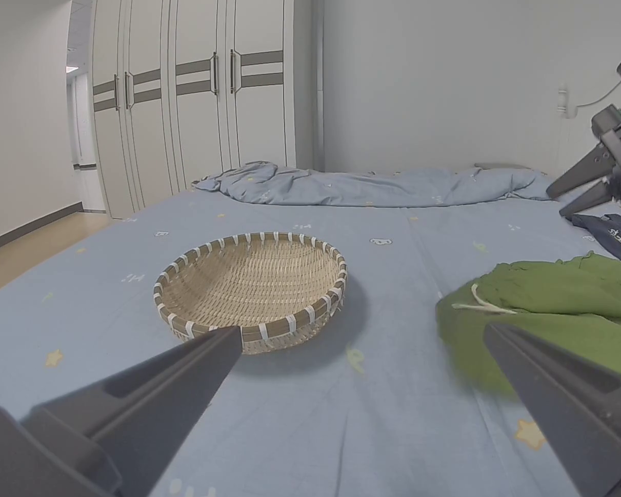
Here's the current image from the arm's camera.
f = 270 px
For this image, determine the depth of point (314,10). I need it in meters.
About 1.362 meters.
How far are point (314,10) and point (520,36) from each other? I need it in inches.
Around 60.2 inches, point to point.
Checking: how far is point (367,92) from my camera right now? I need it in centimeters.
Its depth is about 158.2 centimeters.
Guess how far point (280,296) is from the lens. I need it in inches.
Point (280,296) sits about 17.6 inches away.
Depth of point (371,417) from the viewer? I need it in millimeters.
Roughly 251 millimeters.
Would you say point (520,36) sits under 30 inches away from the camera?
No
